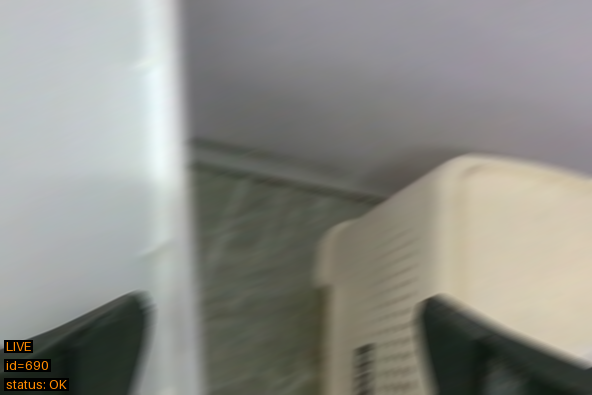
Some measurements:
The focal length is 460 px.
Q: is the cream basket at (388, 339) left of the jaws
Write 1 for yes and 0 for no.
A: 0
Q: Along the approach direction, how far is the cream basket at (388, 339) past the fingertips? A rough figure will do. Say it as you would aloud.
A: Eight centimetres.
